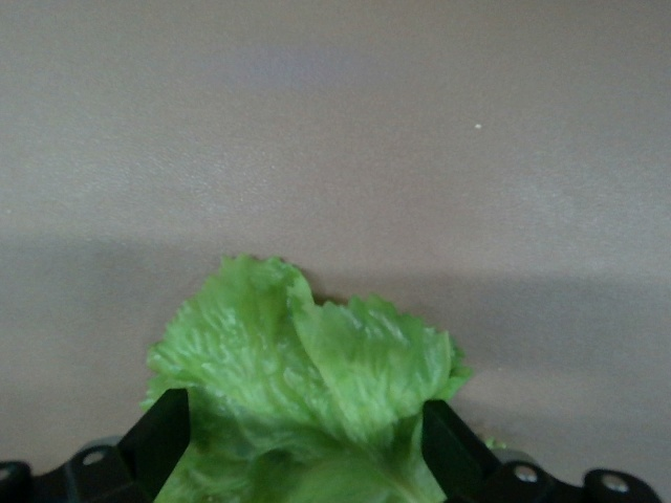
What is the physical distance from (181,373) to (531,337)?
12.5 centimetres

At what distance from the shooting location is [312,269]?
14.9cm

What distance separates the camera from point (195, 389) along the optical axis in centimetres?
13.9

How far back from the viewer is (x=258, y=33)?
147 millimetres

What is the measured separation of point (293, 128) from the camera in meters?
0.15

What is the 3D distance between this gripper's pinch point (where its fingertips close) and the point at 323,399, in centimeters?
3.4

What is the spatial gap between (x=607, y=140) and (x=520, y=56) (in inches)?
1.74

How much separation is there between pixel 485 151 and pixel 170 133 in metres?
0.12

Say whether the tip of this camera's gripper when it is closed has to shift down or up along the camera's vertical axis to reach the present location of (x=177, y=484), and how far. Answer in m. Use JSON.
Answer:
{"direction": "down", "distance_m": 0.018}

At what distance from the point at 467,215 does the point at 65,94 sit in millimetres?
155

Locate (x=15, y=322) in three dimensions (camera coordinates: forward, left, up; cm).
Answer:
(15.1, 12.2, -2.6)

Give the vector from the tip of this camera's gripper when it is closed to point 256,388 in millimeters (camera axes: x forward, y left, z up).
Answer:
(-30, 16, 15)

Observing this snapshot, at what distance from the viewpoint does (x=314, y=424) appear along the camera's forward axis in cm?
13.4

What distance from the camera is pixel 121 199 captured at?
0.491 ft

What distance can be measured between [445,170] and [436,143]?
0.01m

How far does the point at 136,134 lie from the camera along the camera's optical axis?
0.489 feet

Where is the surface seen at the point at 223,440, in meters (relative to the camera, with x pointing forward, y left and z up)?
(0.137, 0.039, -0.064)

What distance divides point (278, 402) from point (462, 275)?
7.8 cm

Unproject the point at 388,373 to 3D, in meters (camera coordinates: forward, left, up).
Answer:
(0.132, -0.016, -0.039)

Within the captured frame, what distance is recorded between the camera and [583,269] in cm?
14.7

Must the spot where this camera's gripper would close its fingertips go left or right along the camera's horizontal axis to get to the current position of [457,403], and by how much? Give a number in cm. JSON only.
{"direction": "right", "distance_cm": 5.5}

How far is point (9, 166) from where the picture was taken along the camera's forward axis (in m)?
0.15
